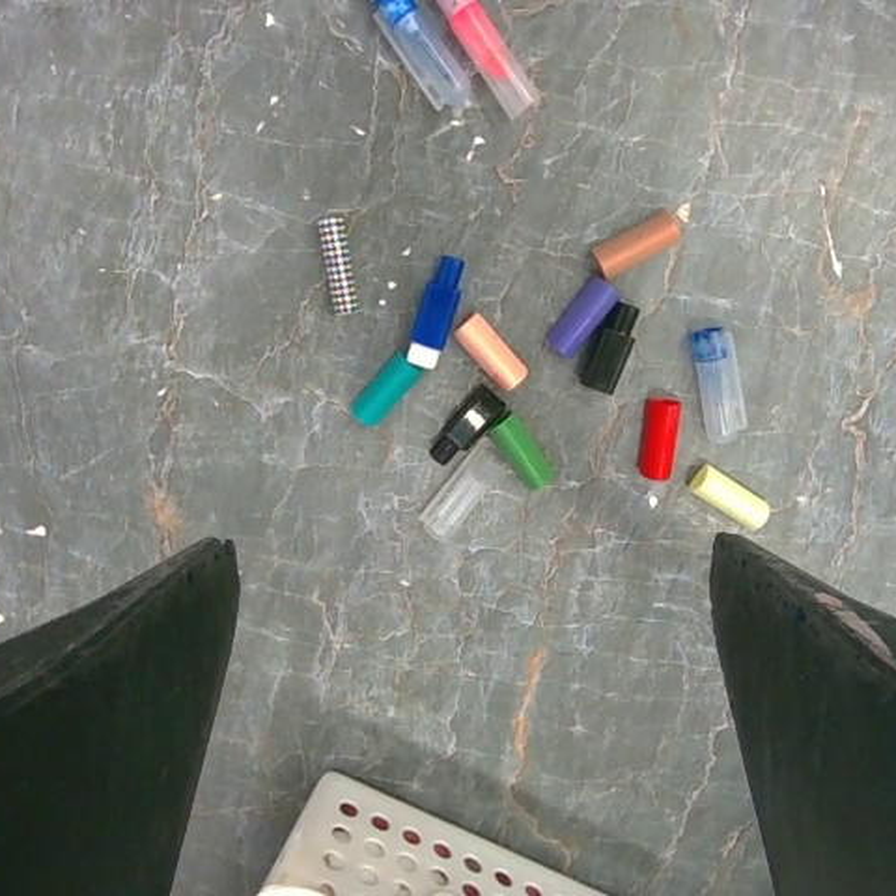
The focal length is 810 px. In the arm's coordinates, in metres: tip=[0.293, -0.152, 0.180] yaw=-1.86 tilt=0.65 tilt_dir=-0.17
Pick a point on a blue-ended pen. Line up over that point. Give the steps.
Blue-ended pen: pixel (443, 94)
Where the gripper would land: (513, 393)
Error right in the image ≈ -0.024 m
Error up in the image ≈ 0.108 m
Image right, in the arm's axes = (cos(yaw), sin(yaw)) = (cos(-1.86), sin(-1.86)) = (-0.285, -0.958)
Image up, in the arm's axes = (-sin(yaw), cos(yaw)) = (0.958, -0.285)
Move = error right · image right + error up · image up = -0.024 · (-0.285, -0.958) + 0.108 · (0.958, -0.285) = (0.110, -0.008) m
Target = tip + move = (0.293, -0.152) + (0.110, -0.008) = (0.403, -0.160) m
Length of the move = √(0.110² + (-0.008)²) = 0.110 m
Lined up before the move (within 0.02 m)? 0.110 ≥ 0.02, so no
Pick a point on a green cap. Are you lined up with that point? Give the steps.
Green cap: pixel (519, 448)
Where the gripper would land: (513, 393)
Error right in the image ≈ 0.004 m
Error up in the image ≈ -0.020 m
Image right, in the arm's axes = (cos(yaw), sin(yaw)) = (cos(-1.86), sin(-1.86)) = (-0.285, -0.958)
Image up, in the arm's axes = (-sin(yaw), cos(yaw)) = (0.958, -0.285)
Move = error right · image right + error up · image up = 0.004 · (-0.285, -0.958) + (-0.020) · (0.958, -0.285) = (-0.020, 0.002) m
Target = tip + move = (0.293, -0.152) + (-0.020, 0.002) = (0.273, -0.150) m
Length of the move = √((-0.020)² + 0.002²) = 0.02010 m
Lined up (within 0.02 m)? 0.02010 ≥ 0.02, so no
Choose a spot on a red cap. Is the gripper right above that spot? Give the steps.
Red cap: pixel (663, 409)
Where the gripper would land: (513, 393)
Error right in the image ≈ 0.058 m
Error up in the image ≈ -0.005 m
Image right, in the arm's axes = (cos(yaw), sin(yaw)) = (cos(-1.86), sin(-1.86)) = (-0.285, -0.958)
Image up, in the arm's axes = (-sin(yaw), cos(yaw)) = (0.958, -0.285)
Move = error right · image right + error up · image up = 0.058 · (-0.285, -0.958) + (-0.005) · (0.958, -0.285) = (-0.021, -0.054) m
Target = tip + move = (0.293, -0.152) + (-0.021, -0.054) = (0.272, -0.206) m
Length of the move = √((-0.021)² + (-0.054)²) = 0.058 m
Lined up (within 0.02 m)? 0.058 ≥ 0.02, so no
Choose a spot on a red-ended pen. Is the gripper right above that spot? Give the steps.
Red-ended pen: pixel (516, 84)
Where the gripper would land: (513, 393)
Error right in the image ≈ 0.002 m
Error up in the image ≈ 0.110 m
Image right, in the arm's axes = (cos(yaw), sin(yaw)) = (cos(-1.86), sin(-1.86)) = (-0.285, -0.958)
Image up, in the arm's axes = (-sin(yaw), cos(yaw)) = (0.958, -0.285)
Move = error right · image right + error up · image up = 0.002 · (-0.285, -0.958) + 0.110 · (0.958, -0.285) = (0.105, -0.033) m
Target = tip + move = (0.293, -0.152) + (0.105, -0.033) = (0.398, -0.185) m
Length of the move = √(0.105² + (-0.033)²) = 0.110 m
Lined up (within 0.02 m)? 0.110 ≥ 0.02, so no
